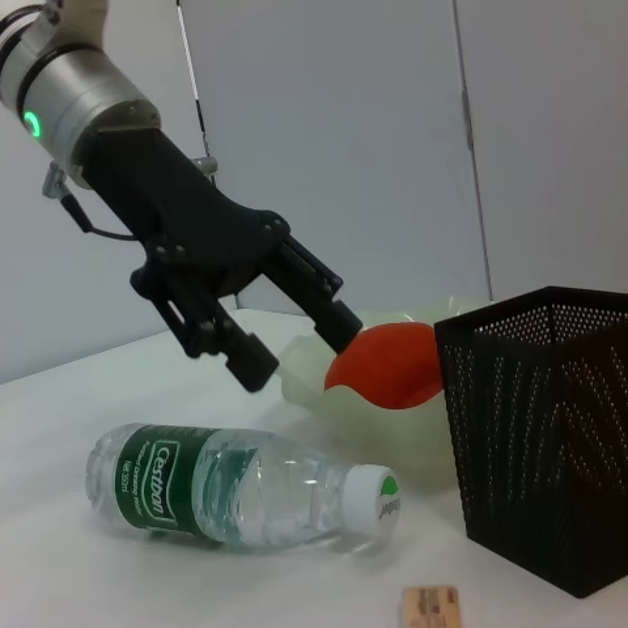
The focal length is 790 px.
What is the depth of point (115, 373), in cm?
83.6
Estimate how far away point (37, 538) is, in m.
0.487
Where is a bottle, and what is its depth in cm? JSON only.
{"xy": [229, 486], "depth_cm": 37.4}
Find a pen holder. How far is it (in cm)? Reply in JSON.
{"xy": [556, 433], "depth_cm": 31.3}
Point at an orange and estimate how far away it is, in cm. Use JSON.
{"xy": [393, 368], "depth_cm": 50.9}
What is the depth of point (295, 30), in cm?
79.1
